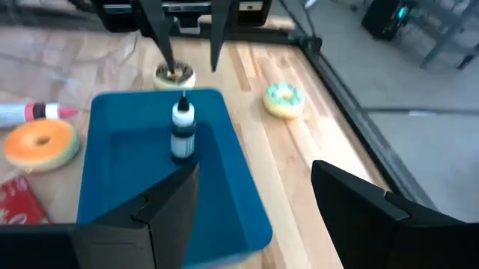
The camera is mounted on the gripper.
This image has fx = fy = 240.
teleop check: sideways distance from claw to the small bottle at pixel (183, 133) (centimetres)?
Best guess: 8 centimetres left.
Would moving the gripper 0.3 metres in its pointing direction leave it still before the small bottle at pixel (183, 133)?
no
